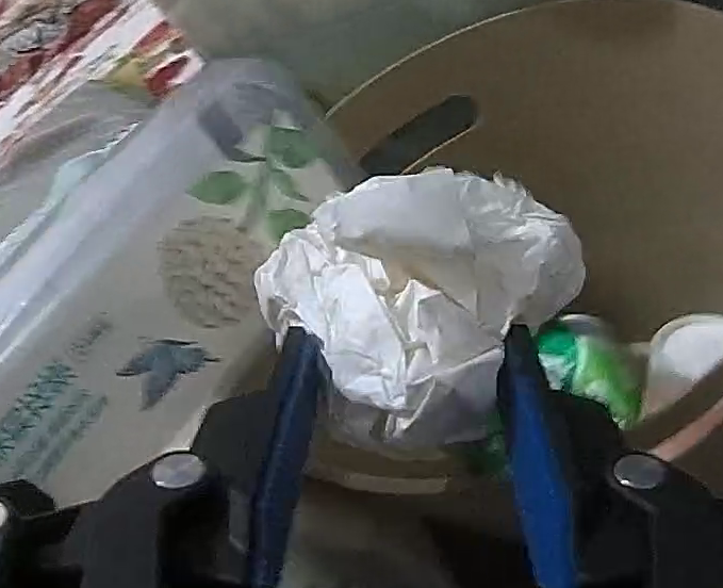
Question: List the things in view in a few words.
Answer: White paper wad, blue-and-black gripper, tan bin, printed plastic package, green-and-white item, white cup-like object

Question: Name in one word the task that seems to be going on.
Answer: Tidying

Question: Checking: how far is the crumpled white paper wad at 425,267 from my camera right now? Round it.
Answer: It's 11 cm away.

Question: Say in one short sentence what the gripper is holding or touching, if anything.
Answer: The gripper is holding a crumpled wad of white paper.

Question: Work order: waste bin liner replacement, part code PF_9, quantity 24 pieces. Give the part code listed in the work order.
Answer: PF_9

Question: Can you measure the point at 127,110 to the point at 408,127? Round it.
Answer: Close to 26 cm.

